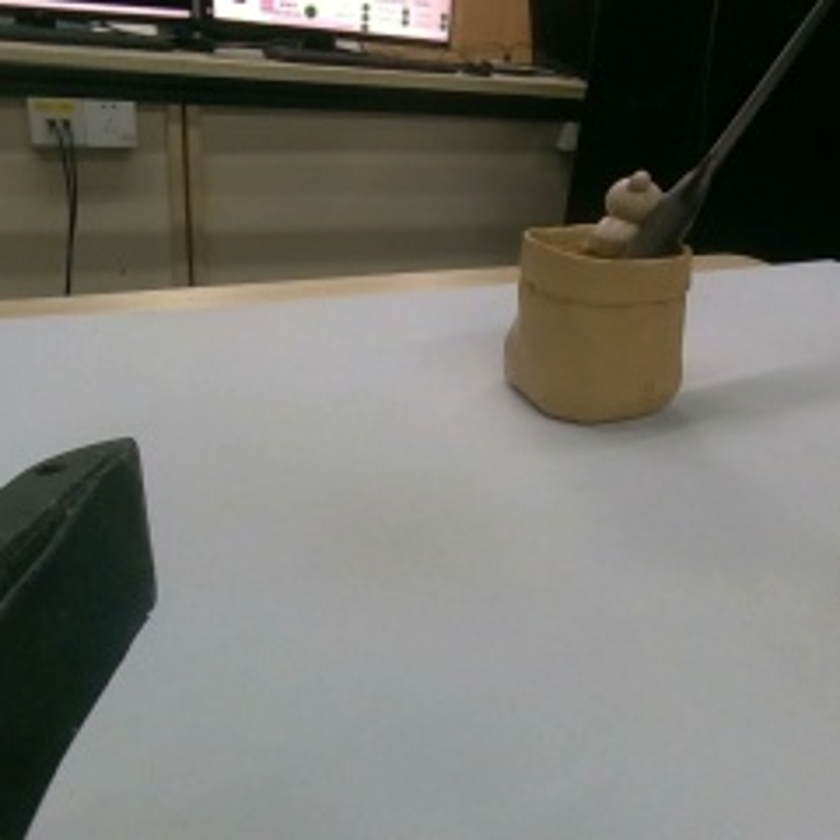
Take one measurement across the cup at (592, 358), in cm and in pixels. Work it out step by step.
True span ≈ 7.5 cm
Edge pixels: (587, 423), (602, 259)
Span in pixels = √((602 − 587)² + (423 − 259)²) = 165 px
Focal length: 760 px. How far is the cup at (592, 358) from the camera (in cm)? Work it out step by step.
Depth = focal length × true span ÷ span in pixels = 760 × 7.5 ÷ 165 = 34.5 cm
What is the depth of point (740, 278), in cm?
59.2
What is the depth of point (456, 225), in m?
1.746
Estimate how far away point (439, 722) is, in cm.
19.4
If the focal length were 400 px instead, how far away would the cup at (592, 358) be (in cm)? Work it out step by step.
Depth = focal length × true span ÷ span in pixels = 400 × 7.5 ÷ 165 = 18.2 cm
